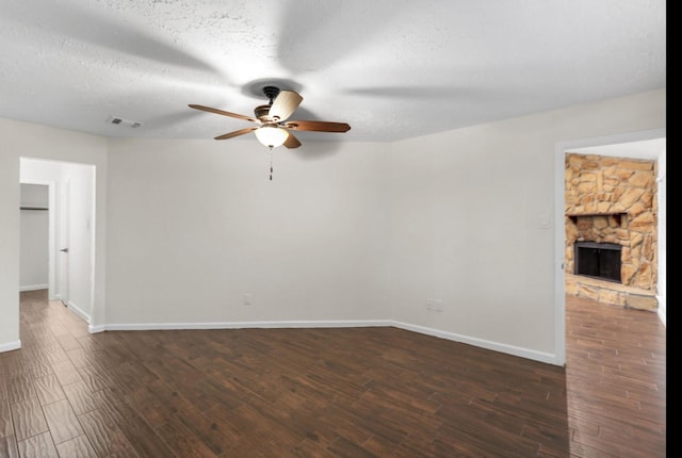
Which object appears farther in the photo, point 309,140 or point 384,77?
point 309,140

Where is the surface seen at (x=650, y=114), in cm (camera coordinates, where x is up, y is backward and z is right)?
(92, -261, 247)

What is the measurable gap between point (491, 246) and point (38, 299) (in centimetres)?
697

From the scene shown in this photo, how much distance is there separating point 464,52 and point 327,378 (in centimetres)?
257

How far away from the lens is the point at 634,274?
5.21 meters

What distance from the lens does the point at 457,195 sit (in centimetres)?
363

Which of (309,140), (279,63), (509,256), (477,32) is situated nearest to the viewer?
(477,32)

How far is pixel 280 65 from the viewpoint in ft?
7.23

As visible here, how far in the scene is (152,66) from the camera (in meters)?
2.21

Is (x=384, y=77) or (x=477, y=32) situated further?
(x=384, y=77)

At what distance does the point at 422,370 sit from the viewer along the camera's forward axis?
2857 mm

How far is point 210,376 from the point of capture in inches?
107

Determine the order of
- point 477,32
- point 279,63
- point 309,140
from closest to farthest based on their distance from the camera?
point 477,32 → point 279,63 → point 309,140

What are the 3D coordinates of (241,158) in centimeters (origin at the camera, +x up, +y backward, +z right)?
(88, -404, -123)

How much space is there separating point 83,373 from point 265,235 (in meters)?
2.13

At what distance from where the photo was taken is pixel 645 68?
7.33 feet

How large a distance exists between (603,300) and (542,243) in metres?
3.53

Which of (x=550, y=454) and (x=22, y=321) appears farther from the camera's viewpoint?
(x=22, y=321)

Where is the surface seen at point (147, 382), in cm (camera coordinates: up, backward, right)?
(-122, -258, -153)

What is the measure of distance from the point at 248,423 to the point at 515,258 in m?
2.78

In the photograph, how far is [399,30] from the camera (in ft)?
5.97

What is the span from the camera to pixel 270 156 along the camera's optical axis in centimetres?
405

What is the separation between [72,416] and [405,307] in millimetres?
3161
